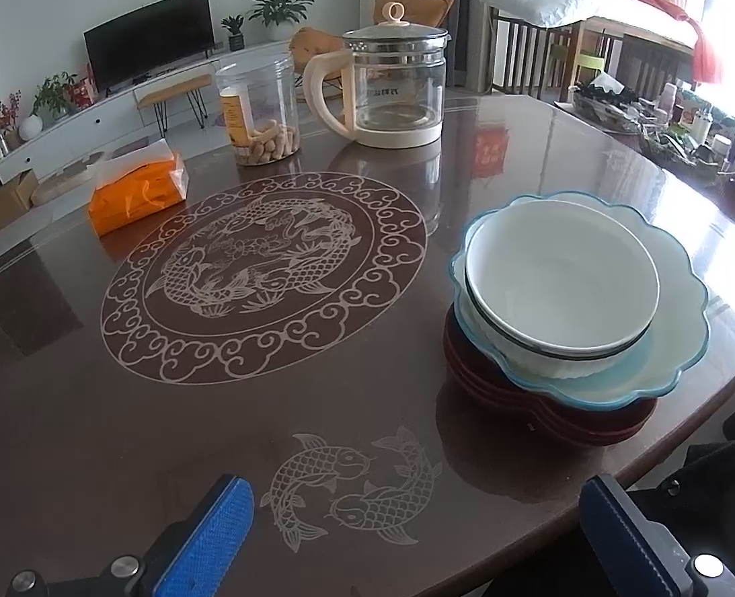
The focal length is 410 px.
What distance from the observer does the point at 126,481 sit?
0.816 feet

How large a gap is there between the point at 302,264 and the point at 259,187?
0.197m

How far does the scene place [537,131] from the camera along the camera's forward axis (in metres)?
0.651

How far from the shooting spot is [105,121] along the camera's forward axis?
7.185 ft

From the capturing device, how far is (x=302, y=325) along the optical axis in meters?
0.343

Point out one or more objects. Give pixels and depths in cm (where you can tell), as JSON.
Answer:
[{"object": "white ribbed bowl", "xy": [563, 283], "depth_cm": 23.0}, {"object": "brown patterned table", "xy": [72, 438], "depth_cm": 27.7}, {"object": "orange tissue pack", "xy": [140, 195], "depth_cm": 50.2}, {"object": "blue-rimmed scalloped plate", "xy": [671, 303], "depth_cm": 21.9}, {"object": "glass kettle", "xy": [395, 88]}]

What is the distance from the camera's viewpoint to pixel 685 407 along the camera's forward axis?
251 mm

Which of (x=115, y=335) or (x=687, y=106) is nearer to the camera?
(x=115, y=335)

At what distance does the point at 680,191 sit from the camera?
0.512 m

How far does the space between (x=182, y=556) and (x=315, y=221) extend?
0.412m

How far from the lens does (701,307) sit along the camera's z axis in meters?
0.202

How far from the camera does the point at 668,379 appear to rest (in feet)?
0.593

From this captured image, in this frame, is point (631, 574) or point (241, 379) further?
point (241, 379)

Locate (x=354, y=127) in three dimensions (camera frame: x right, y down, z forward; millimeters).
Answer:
(-25, -260, 591)

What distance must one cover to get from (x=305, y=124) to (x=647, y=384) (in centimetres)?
68.3

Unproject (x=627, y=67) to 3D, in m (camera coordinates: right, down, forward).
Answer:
(1.953, -1.963, 2.456)

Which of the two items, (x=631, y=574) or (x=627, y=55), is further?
(x=627, y=55)

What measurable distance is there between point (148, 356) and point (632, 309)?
1.222 ft
